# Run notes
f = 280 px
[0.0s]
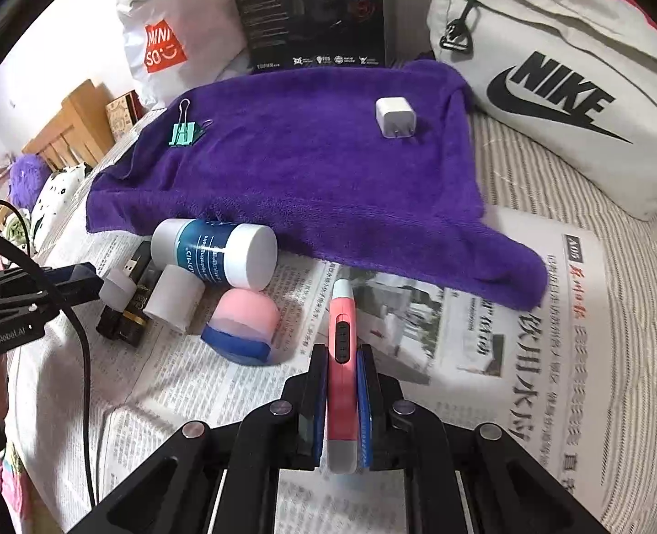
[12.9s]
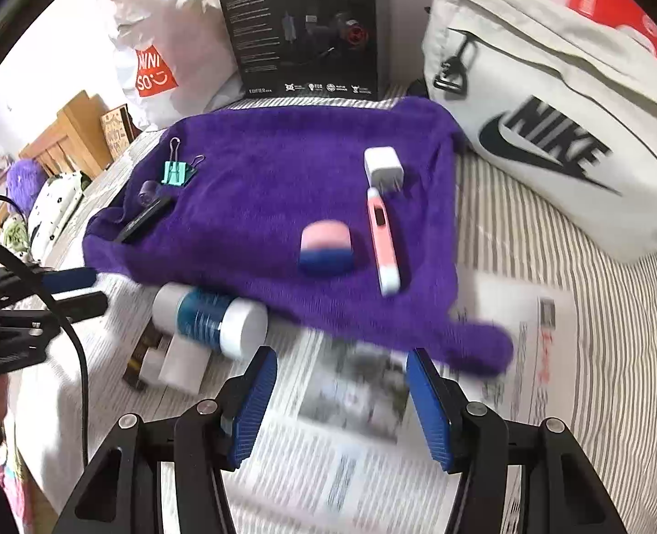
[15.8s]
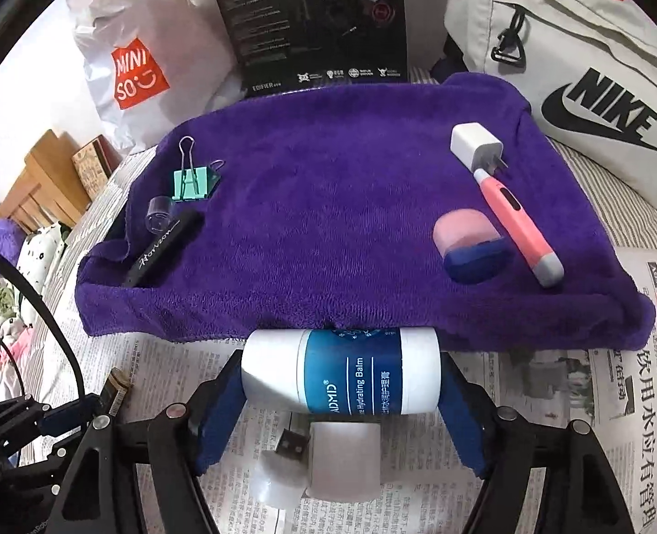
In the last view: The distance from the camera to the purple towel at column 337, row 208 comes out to 175 millimeters.
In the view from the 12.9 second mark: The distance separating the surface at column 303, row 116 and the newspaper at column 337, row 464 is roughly 306 millimeters.
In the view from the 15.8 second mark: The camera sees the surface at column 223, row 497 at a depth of 97 millimeters.
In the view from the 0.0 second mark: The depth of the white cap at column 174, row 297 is 136 millimeters.
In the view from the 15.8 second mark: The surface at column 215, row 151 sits 246 millimeters from the camera.
